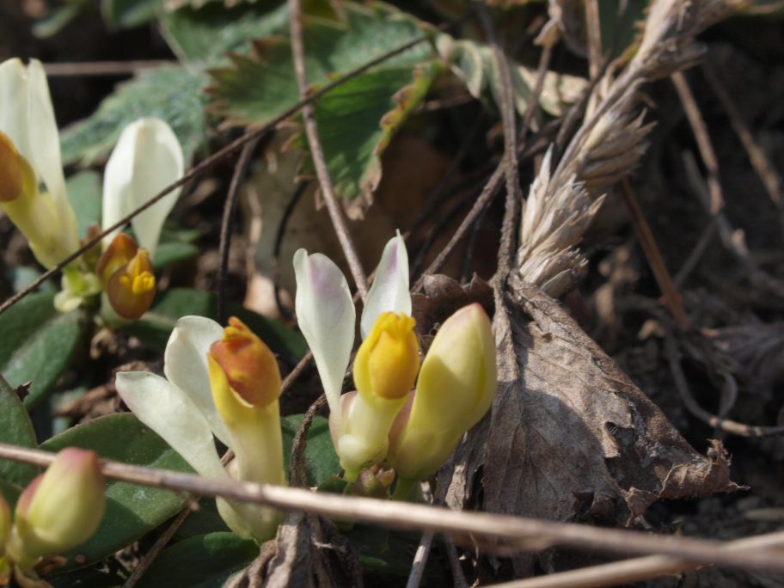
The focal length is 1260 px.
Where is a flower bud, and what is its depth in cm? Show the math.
Pixel: (248, 420)
Endpoints: (238, 319), (259, 539)
Size in the image = √((259 − 238)² + (539 − 319)²) = 221 px
Physical size ≈ 1.5 cm
Depth = focal length × physical size / size in the image = 1260 × 1.5 / 221 = 8.6 cm
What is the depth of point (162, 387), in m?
0.089
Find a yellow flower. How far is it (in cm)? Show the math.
Pixel: (446, 395)
Endpoints: (407, 479), (484, 312)
Size in the image = √((484 − 407)² + (479 − 312)²) = 184 px
Physical size ≈ 1.2 cm
Depth = focal length × physical size / size in the image = 1260 × 1.2 / 184 = 8.2 cm
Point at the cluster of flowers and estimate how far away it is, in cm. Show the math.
Pixel: (358, 418)
Endpoints: (137, 415), (493, 358)
Size in the image = √((493 − 137)² + (415 − 358)²) = 361 px
Physical size ≈ 2.5 cm
Depth = focal length × physical size / size in the image = 1260 × 2.5 / 361 = 8.7 cm
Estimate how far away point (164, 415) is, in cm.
8.9
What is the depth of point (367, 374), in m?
0.085
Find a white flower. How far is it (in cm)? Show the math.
Pixel: (339, 342)
Endpoints: (328, 258), (354, 476)
Size in the image = √((354 − 328)² + (476 − 258)²) = 220 px
Physical size ≈ 1.6 cm
Depth = focal length × physical size / size in the image = 1260 × 1.6 / 220 = 9.2 cm
